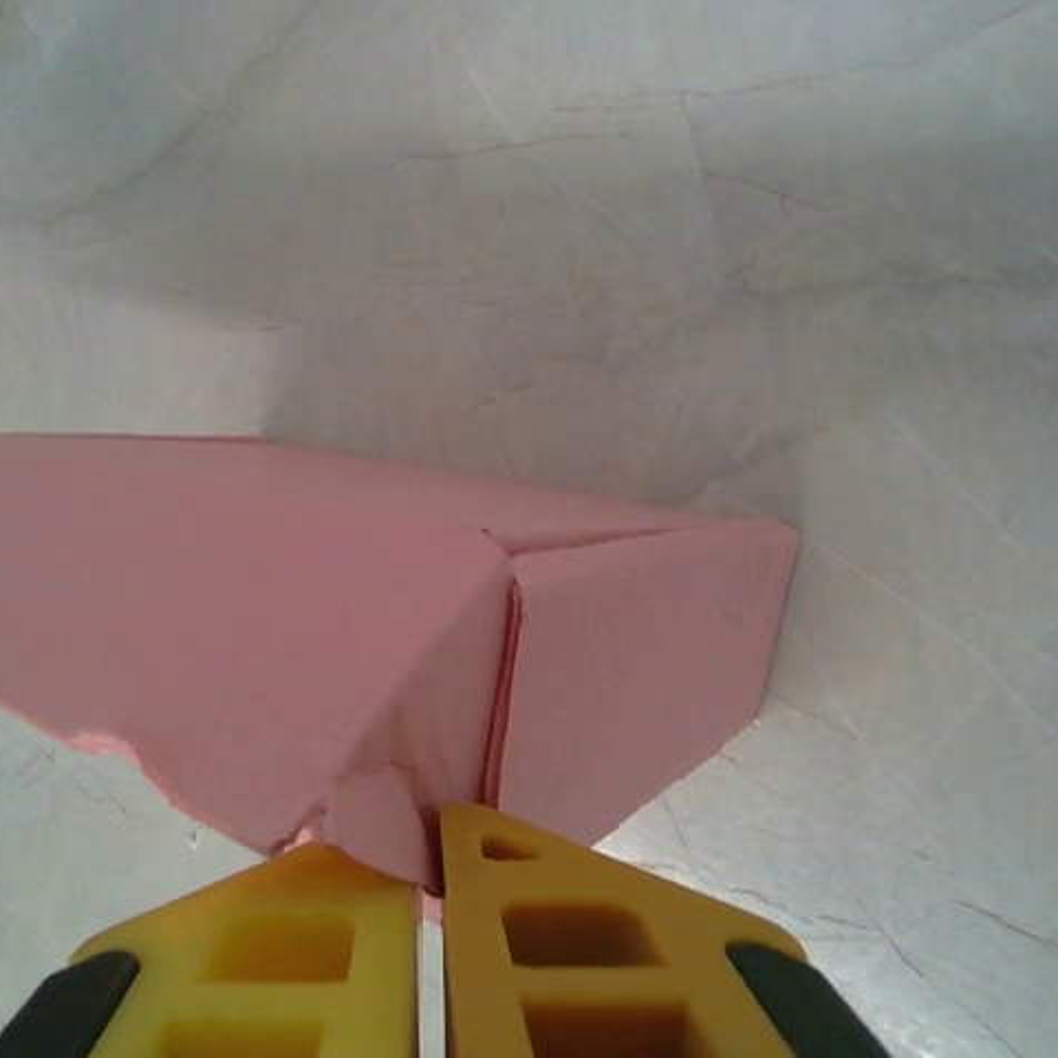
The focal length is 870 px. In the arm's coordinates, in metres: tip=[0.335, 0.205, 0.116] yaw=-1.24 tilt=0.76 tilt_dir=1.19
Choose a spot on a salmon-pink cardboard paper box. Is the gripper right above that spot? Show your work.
Salmon-pink cardboard paper box: at (329, 649)
Spot straight below the gripper: (562, 788)
Gap right in the image ≈ -0.004 m
Gap up in the image ≈ 0.023 m
Image right, in the arm's axes = (cos(yaw), sin(yaw)) = (cos(-1.24), sin(-1.24)) = (0.325, -0.946)
Image up, in the arm's axes = (-sin(yaw), cos(yaw)) = (0.946, 0.325)
Move = gap right * image right + gap up * image up = -0.004 * (0.325, -0.946) + 0.023 * (0.946, 0.325) = (0.020, 0.011) m
Goal = tip + move = (0.335, 0.205) + (0.020, 0.011) = (0.355, 0.216) m
Distance to move = sqrt(0.020^2 + 0.011^2) = 0.023 m
Lined up (within 0.02 m)? 0.023 >= 0.02, so no
